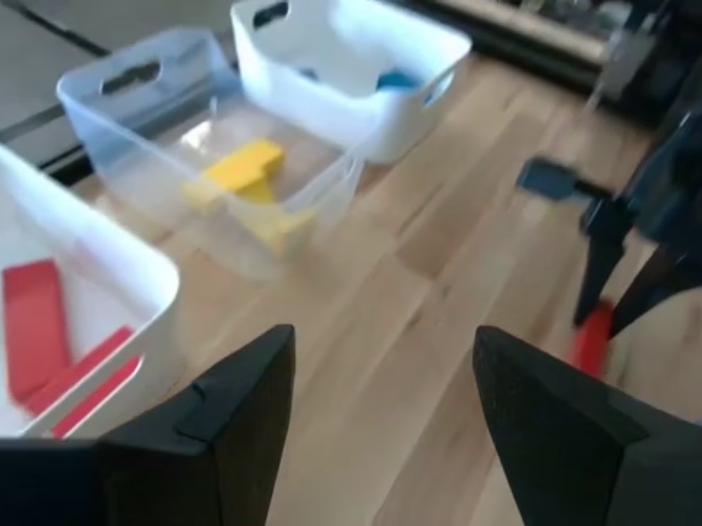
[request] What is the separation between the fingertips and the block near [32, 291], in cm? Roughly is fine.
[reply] 27
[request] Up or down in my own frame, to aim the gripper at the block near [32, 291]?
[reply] down
